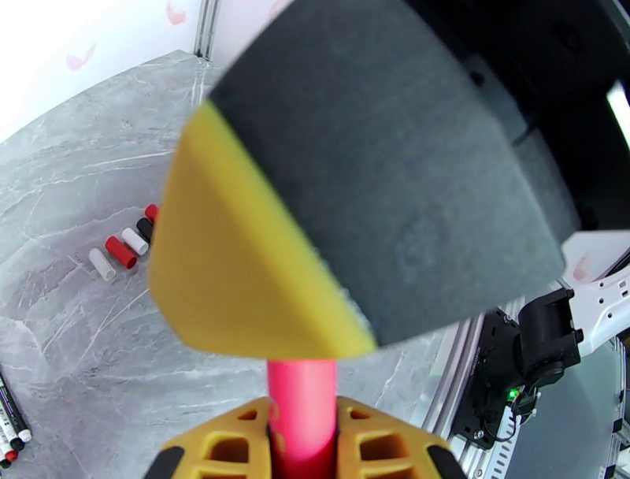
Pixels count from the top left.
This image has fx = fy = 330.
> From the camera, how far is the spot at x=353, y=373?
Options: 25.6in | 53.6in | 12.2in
12.2in
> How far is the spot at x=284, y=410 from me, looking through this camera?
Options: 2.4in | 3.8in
2.4in
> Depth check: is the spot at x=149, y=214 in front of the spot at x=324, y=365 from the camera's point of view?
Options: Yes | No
No
